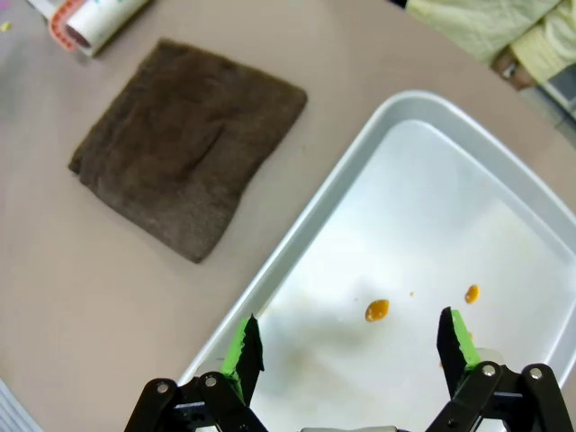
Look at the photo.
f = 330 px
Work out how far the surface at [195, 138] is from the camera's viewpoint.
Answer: 10 in.
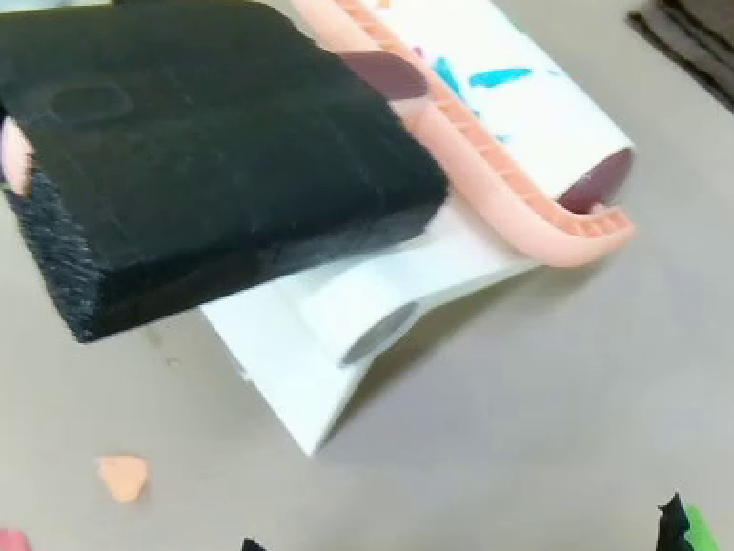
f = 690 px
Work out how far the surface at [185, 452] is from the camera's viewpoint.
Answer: 10 in.
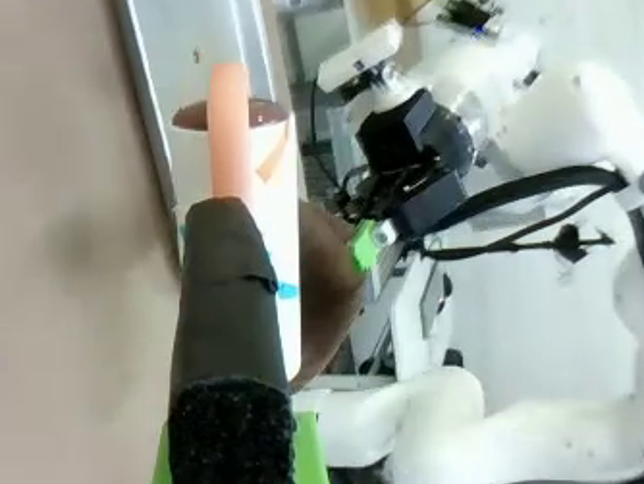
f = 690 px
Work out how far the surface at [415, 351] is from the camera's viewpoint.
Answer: 98 in.
